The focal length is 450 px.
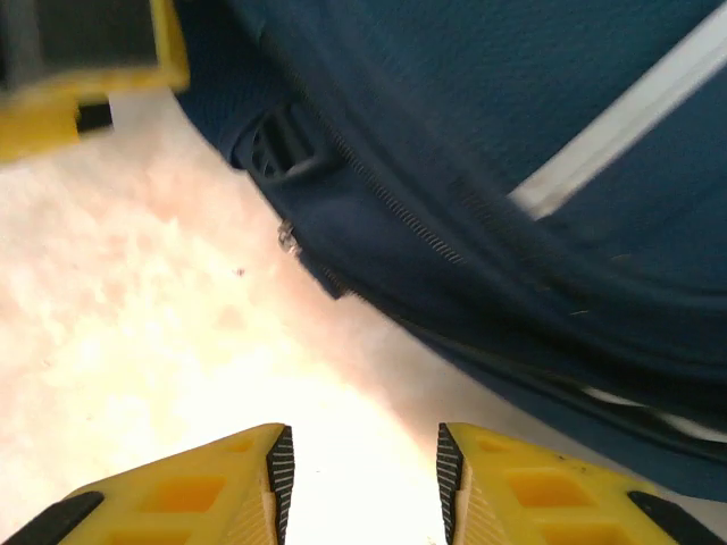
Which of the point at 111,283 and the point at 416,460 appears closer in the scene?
the point at 416,460

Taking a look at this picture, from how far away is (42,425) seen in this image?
20.8 centimetres

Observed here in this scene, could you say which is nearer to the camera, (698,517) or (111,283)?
(698,517)

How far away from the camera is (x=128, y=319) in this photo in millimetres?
211

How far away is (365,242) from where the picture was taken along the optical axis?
5.97 inches

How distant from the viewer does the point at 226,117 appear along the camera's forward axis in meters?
0.179

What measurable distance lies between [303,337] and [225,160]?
0.271ft

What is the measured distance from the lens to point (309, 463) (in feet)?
0.596

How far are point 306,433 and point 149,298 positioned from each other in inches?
3.90

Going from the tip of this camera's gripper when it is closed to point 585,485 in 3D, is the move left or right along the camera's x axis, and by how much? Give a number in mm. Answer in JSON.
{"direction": "right", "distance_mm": 32}

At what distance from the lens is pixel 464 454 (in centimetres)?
7.4

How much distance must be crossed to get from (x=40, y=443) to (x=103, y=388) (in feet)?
0.131

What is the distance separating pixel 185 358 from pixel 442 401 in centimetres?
11.5

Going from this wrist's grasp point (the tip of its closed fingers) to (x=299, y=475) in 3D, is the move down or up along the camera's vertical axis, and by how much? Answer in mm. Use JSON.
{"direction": "down", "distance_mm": 46}

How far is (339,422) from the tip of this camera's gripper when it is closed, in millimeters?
93

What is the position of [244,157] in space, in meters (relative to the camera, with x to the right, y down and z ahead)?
(-0.047, -0.047, 0.176)

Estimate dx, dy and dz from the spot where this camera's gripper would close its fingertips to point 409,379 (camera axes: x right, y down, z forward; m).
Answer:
(0.018, 0.006, 0.087)

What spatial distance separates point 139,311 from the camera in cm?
21.1

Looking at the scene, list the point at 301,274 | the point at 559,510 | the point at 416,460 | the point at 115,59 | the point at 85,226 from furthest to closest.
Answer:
the point at 85,226 > the point at 301,274 > the point at 416,460 > the point at 115,59 > the point at 559,510

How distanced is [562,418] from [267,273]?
13.2 cm

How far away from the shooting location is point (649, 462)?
0.464 feet

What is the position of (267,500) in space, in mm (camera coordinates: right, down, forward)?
(-16, 38, 75)

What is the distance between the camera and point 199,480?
7.0 centimetres

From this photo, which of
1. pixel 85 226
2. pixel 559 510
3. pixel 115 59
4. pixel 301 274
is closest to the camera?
pixel 559 510

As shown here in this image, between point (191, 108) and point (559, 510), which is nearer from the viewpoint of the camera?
point (559, 510)

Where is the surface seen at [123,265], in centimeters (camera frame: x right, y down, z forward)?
(-11.8, -0.6, 21.8)

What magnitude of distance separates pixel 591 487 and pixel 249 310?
0.161 m
